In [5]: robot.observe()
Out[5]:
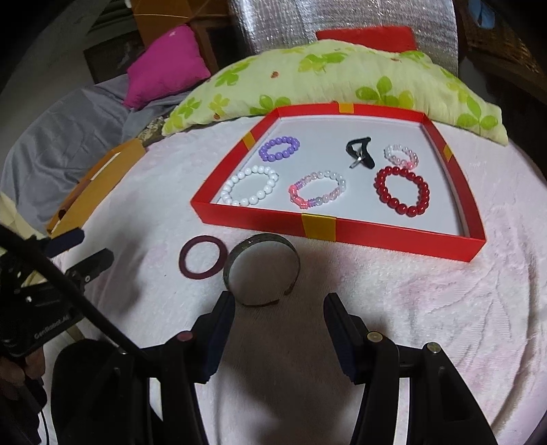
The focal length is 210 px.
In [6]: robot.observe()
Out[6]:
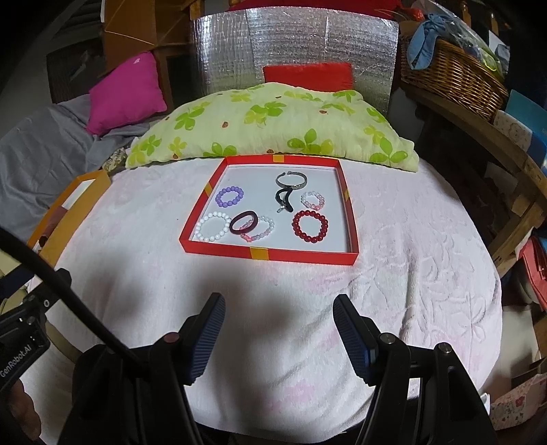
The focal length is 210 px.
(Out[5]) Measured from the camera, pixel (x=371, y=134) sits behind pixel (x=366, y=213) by 7.6 centimeters.
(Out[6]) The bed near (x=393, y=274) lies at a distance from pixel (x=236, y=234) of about 25.4 centimeters.
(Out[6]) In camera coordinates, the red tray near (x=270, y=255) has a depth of 29.0 centimeters.
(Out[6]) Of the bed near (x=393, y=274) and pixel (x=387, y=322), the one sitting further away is the bed near (x=393, y=274).
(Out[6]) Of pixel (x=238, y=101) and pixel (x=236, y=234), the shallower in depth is pixel (x=236, y=234).
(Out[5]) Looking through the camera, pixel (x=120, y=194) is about 34.4 centimeters away.
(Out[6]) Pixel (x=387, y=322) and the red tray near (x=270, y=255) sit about 18.5 centimeters from each other.
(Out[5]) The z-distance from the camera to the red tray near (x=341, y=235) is 15.3 centimeters.
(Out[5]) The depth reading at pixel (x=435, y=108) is 25.3 centimeters.
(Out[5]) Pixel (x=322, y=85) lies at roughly 31.2 centimeters from the camera.
